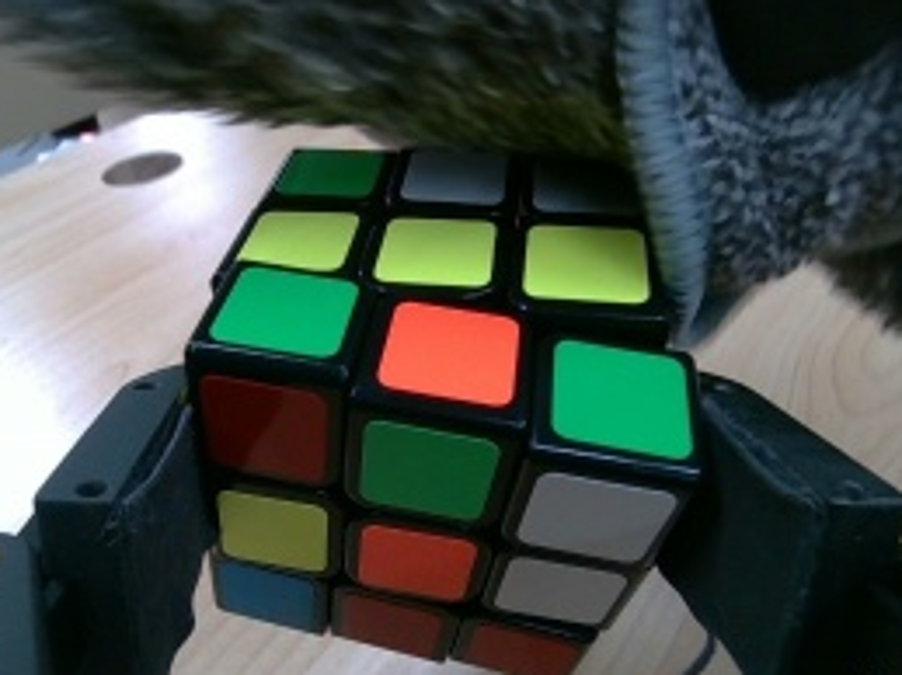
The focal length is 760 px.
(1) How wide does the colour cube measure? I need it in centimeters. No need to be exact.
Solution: ~6cm
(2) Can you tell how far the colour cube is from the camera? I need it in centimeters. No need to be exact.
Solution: ~8cm
